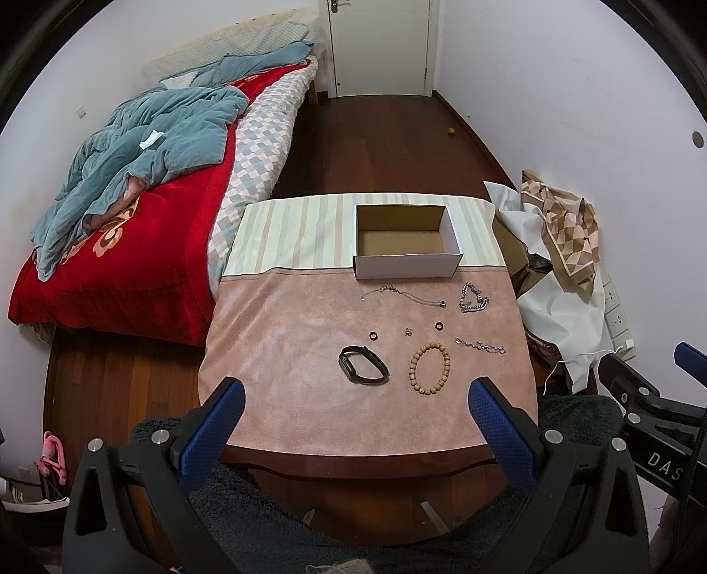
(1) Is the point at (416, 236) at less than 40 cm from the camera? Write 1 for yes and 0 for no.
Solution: 0
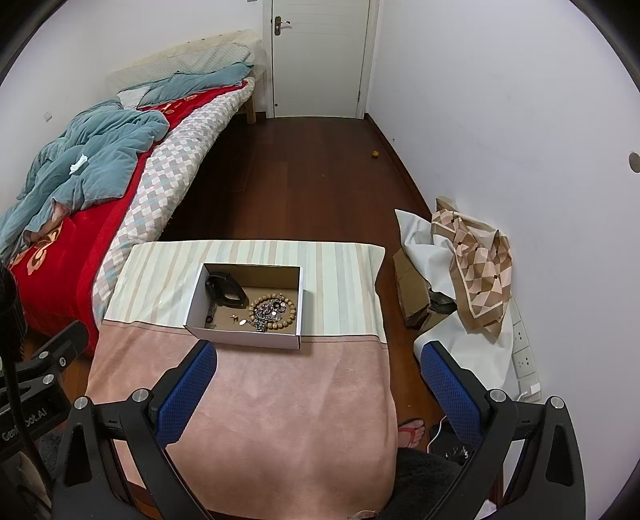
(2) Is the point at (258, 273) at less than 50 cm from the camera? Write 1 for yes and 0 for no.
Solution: 1
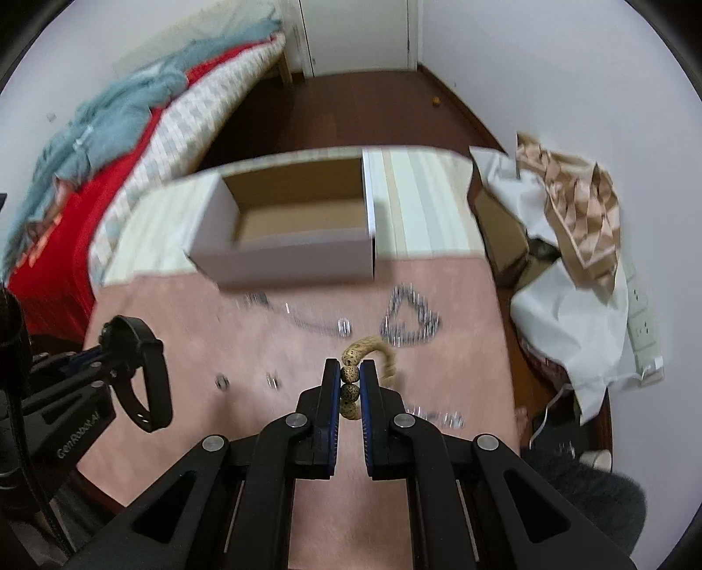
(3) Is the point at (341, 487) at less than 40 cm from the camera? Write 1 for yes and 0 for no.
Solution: 1
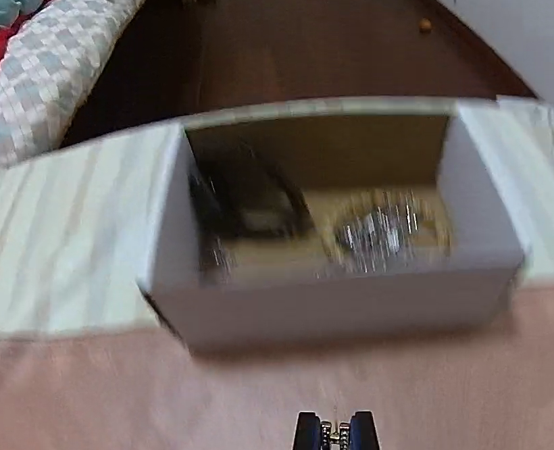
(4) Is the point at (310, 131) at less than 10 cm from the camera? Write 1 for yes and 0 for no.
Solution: 0
